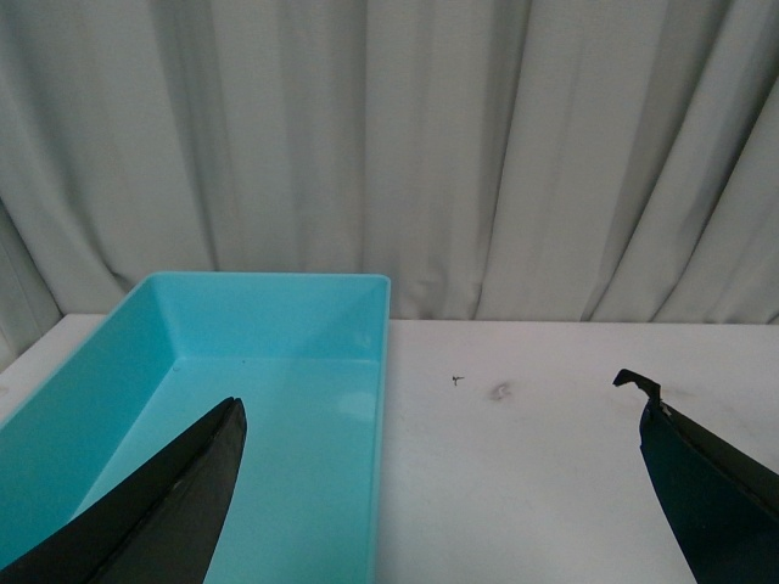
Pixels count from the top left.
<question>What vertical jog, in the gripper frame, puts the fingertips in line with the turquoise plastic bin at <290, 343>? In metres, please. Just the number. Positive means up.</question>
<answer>-0.227</answer>
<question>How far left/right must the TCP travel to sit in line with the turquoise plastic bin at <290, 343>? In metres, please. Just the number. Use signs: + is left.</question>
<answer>+0.112</answer>
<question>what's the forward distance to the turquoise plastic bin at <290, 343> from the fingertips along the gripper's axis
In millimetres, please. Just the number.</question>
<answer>342</answer>
